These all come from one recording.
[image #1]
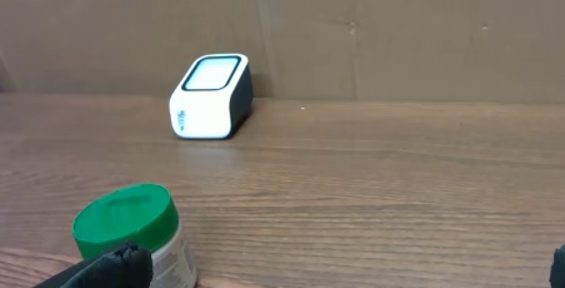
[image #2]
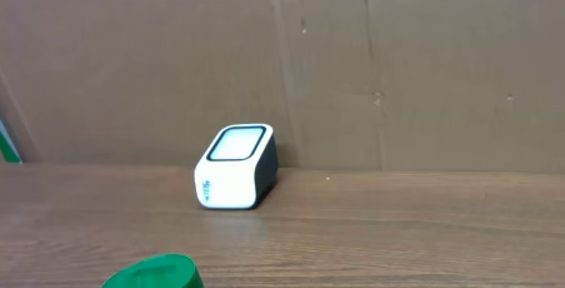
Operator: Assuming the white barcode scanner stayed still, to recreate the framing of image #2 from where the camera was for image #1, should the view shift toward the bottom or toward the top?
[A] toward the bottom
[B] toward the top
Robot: B
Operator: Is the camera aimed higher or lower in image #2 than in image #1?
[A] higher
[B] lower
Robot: A
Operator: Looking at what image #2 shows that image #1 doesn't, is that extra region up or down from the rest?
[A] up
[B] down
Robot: A
